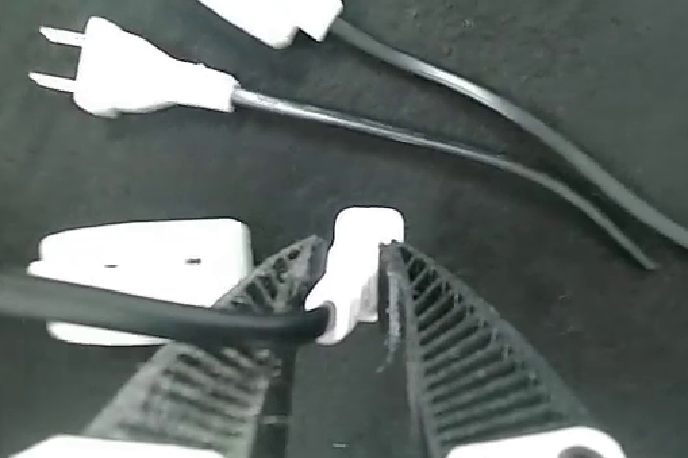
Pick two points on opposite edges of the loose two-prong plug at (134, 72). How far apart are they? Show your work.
Physical size ~ 2.3 cm
Endpoints: (115, 116), (148, 42)
Size in pixels = sqrt((148 - 115)**2 + (116 - 42)**2) = 81 px
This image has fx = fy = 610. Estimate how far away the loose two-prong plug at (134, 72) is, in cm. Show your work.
Depth = focal length * physical size / size in pixels = 610 * 2.3 / 81 = 17.3 cm
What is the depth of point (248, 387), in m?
0.089
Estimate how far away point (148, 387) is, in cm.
8.6
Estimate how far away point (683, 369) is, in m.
0.168
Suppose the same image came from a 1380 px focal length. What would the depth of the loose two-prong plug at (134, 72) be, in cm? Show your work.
Depth = focal length * physical size / size in pixels = 1380 * 2.3 / 81 = 39.2 cm
